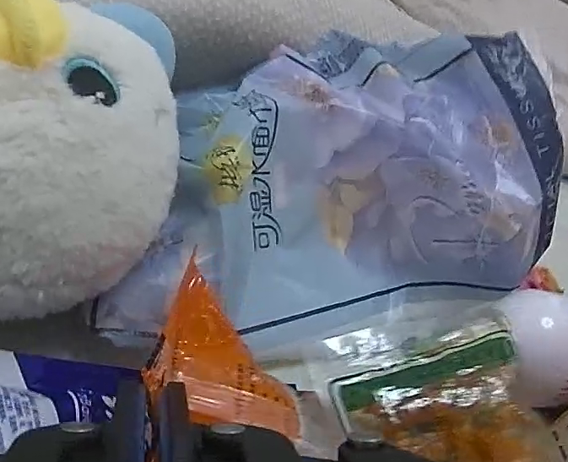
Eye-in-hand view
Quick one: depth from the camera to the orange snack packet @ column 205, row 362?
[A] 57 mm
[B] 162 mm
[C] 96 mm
[B]

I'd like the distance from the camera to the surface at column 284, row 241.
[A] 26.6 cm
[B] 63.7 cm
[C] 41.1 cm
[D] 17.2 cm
[A]

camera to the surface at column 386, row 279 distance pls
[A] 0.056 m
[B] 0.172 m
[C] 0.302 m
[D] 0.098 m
[C]

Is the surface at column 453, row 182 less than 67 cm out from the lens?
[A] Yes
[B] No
[A]

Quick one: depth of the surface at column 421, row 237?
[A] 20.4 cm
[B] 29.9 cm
[B]

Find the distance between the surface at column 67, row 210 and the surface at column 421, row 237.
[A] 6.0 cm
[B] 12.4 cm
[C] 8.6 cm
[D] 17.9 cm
[D]

